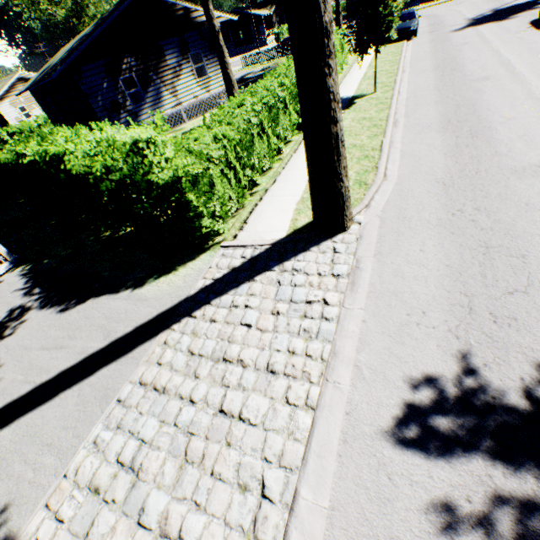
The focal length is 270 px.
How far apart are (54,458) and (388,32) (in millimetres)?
17146

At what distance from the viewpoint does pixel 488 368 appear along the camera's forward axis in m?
3.49

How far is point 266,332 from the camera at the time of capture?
4684mm

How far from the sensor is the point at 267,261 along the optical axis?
604 cm

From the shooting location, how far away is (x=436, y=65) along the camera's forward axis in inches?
565

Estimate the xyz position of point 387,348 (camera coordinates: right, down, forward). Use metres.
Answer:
(1.74, 1.17, 3.99)

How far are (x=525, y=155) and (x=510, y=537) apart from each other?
7.86 metres

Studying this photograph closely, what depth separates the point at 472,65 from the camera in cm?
1281

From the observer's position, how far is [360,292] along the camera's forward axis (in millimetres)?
4840

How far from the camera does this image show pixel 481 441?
2.99 m

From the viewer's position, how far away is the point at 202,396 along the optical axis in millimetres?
4121

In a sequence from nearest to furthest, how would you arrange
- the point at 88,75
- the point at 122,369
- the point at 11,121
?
the point at 122,369, the point at 88,75, the point at 11,121

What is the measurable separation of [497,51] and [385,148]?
11.4 meters

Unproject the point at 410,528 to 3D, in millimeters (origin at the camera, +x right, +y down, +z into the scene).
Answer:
(1383, 2546, 2658)

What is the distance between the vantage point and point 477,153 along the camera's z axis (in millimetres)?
7254

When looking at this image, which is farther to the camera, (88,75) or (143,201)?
(88,75)

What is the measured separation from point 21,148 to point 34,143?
642 millimetres

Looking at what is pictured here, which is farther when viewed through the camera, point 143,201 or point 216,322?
point 143,201

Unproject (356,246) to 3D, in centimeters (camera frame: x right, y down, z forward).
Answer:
(184, -49, 574)

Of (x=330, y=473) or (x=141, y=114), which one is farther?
(x=141, y=114)

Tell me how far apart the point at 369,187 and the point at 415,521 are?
6.56 metres

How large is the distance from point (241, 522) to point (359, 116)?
510 inches

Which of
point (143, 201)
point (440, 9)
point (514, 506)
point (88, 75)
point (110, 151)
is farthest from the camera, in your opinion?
point (440, 9)
